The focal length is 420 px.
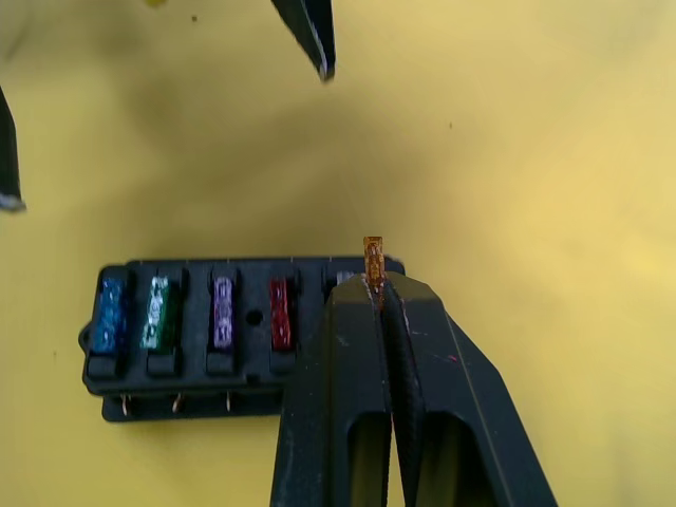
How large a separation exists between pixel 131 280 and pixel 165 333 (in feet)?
0.069

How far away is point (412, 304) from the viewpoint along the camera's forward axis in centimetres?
7.7

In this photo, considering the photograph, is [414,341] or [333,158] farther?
[333,158]

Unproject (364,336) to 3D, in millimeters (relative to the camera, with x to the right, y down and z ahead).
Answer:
(4, 14, 69)

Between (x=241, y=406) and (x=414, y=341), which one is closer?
(x=414, y=341)

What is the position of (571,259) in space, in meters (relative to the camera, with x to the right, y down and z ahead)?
(0.092, 0.003, 0.164)

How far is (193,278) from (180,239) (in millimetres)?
33

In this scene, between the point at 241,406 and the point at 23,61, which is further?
the point at 23,61

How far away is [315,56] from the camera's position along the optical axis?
0.098m

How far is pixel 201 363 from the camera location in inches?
4.56

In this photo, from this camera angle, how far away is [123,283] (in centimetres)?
12.1

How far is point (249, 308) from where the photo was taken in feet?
0.406

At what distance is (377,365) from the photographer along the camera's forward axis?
64 millimetres

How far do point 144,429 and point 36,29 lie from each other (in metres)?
0.175

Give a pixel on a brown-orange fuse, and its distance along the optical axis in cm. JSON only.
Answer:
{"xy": [372, 259], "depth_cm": 10.5}

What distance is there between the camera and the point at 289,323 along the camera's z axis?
0.120 m

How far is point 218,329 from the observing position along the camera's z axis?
4.63 inches
